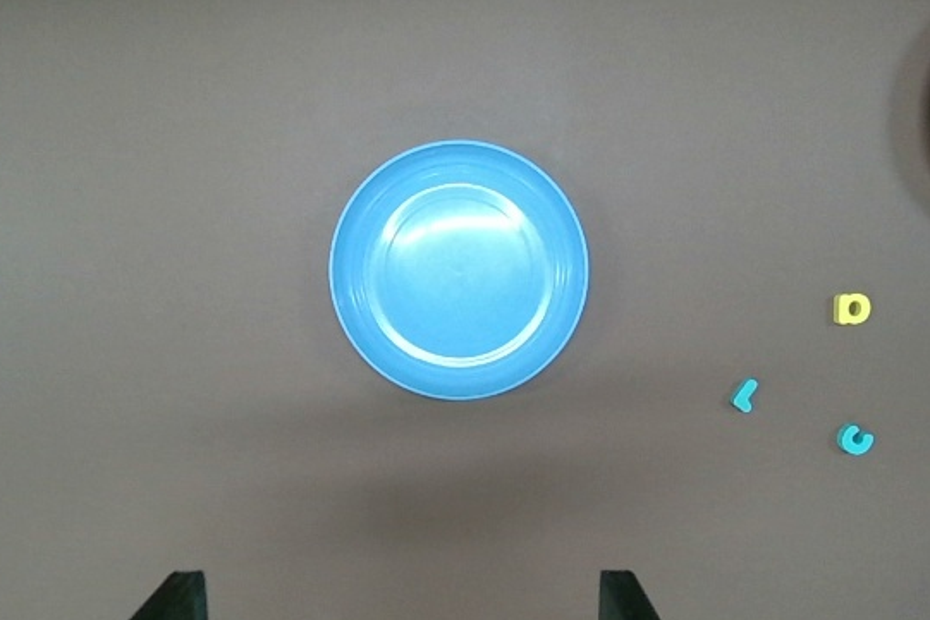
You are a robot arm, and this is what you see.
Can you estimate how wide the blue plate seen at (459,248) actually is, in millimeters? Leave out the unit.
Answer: 198
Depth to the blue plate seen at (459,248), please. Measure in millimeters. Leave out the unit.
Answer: 523
